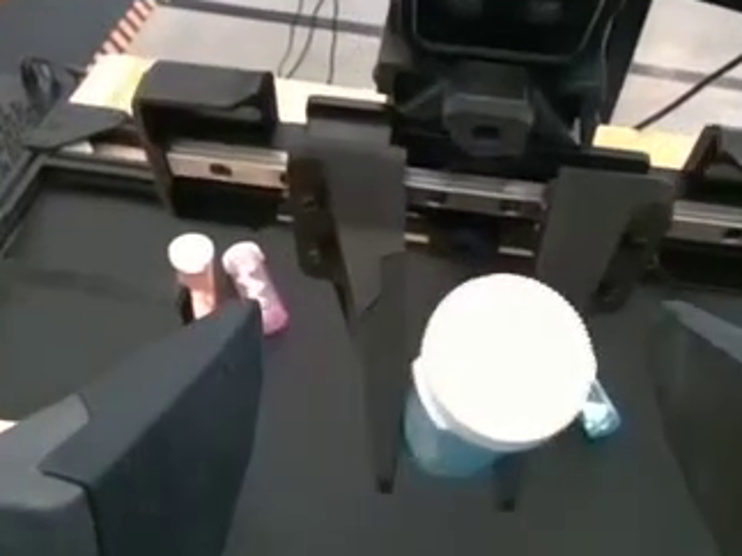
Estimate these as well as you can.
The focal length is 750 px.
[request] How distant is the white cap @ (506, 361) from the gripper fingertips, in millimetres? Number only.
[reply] 8
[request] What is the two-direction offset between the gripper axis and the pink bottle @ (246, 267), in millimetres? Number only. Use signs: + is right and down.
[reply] (-108, 152)
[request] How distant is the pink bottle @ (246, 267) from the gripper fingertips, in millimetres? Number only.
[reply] 417
